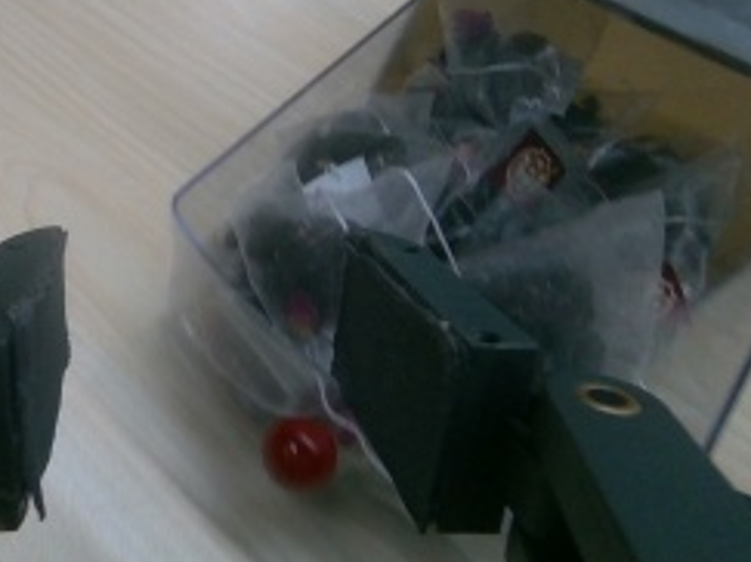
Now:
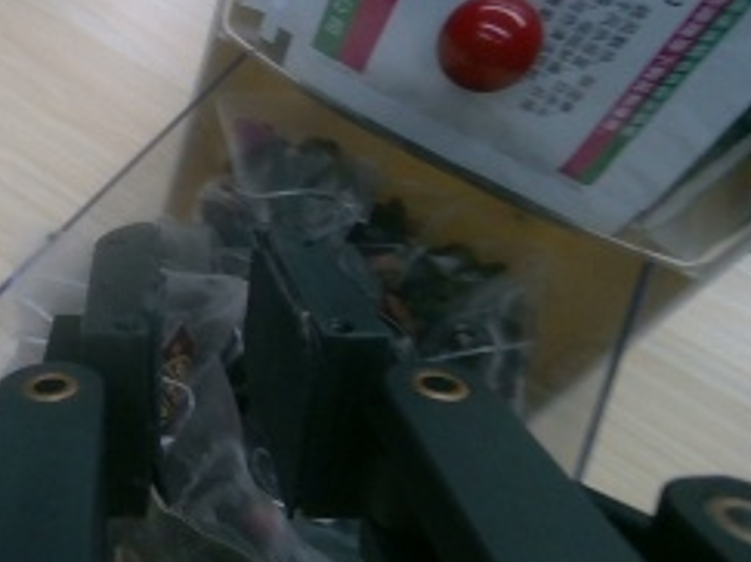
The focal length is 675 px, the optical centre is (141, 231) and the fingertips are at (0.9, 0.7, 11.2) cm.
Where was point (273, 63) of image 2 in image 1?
out of view
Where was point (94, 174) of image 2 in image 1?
[278, 81]
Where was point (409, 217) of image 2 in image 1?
[603, 114]
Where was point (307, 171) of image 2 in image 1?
[518, 58]
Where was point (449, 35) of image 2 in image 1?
out of view
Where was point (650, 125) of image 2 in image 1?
out of view
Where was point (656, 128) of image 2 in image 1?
out of view
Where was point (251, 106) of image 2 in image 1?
out of view
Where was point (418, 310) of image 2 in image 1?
[611, 187]
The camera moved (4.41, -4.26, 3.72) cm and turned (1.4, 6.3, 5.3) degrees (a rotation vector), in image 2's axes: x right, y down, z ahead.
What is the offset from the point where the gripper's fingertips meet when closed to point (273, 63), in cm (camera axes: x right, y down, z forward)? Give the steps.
Same point in image 1: out of view, so can't triangulate
Depth ≈ 16.1 cm
Right of the camera = (x − centre x) × depth / focal length = (273 − 141) × 16.1 / 675 = 3.1 cm
Down from the camera = (y − centre y) × depth / focal length = (63 − 231) × 16.1 / 675 = -4.0 cm
From the fingertips = (right, down, depth) − fingertips = (3.1, -4.0, 16.1) − (0.9, 0.7, 11.2) = (2.2, -4.7, 4.9) cm
Is that point where the fingertips would close? no
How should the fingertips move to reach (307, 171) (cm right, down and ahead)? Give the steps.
Same point in image 1: (518, 58)
Lens distortion: small
Corrected for the turn = (518, 58) rotated by (-1.4, -6.3, -5.3) degrees = (409, 55)
Parallax in y = 55 − 171 = -116 px
Pixels from centre = 55 − 231 = -176 px
Depth = (focal length × move down − pixels from centre × move ahead) / parallax = (675 × (-4.26) − (-176) × 3.72) / (-116) = (-2875.5 − (-654.72)) / (-116) = -2220.78 / (-116) = 19.1 cm
Right of the camera = (x − centre x) × depth / focal length = (307 − 141) × 19.1 / 675 = 4.7 cm
Down from the camera = (y − centre y) × depth / focal length = (171 − 231) × 19.1 / 675 = -1.7 cm
From the fingertips = (right, down, depth) − fingertips = (4.7, -1.7, 19.1) − (0.9, 0.7, 11.2) = (3.8, -2.4, 7.9) cm
Is that point where the fingertips would close? no
